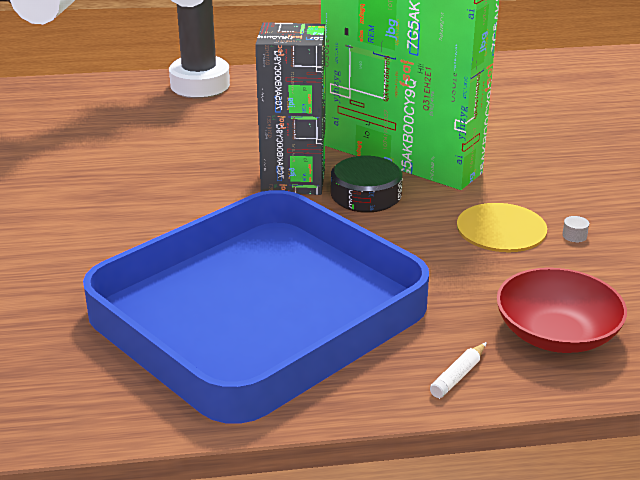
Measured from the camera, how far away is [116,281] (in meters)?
1.040

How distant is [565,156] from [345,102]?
29.2 centimetres

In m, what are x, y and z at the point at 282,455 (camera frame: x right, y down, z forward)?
(-0.032, 0.183, 0.866)

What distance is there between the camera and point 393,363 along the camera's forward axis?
95.4 cm

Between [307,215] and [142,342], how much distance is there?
0.280m

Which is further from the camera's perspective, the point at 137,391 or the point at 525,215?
the point at 525,215

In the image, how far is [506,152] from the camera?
1318 millimetres

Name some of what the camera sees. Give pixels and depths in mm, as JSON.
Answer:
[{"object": "bowl", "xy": [561, 309], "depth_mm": 1019}, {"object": "marker", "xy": [456, 371], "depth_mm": 922}]

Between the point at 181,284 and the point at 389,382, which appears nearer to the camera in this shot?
the point at 389,382

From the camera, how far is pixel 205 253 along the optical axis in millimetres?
1109

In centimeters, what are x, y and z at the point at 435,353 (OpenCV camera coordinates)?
(11.0, 10.8, 96.6)

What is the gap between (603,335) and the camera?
93.3 cm

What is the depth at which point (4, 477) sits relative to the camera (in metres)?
0.837

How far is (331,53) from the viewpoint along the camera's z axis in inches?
49.56

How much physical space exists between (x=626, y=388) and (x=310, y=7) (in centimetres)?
365.1

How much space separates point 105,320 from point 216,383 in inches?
6.48

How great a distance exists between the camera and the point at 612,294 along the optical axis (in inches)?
39.14

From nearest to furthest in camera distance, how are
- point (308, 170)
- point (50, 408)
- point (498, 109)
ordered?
point (50, 408)
point (308, 170)
point (498, 109)
